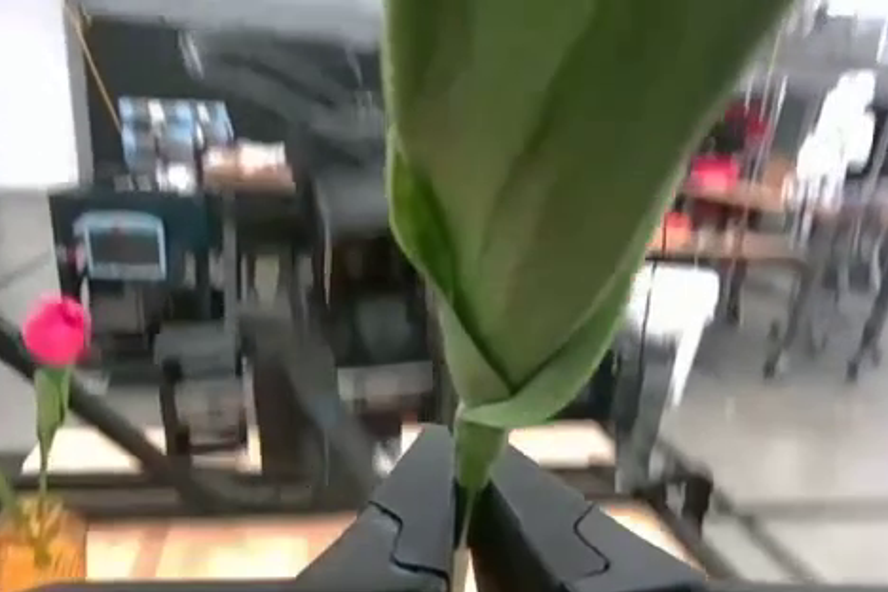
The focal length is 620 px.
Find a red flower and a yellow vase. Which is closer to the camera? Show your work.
Red flower: pixel (54, 329), depth: about 33.9 cm
Yellow vase: pixel (33, 543), depth: about 47.7 cm
Comparison: 33.9 < 47.7
Closer to the camera: red flower
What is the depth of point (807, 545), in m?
2.078
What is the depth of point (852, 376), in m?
3.643
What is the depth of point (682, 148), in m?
0.061
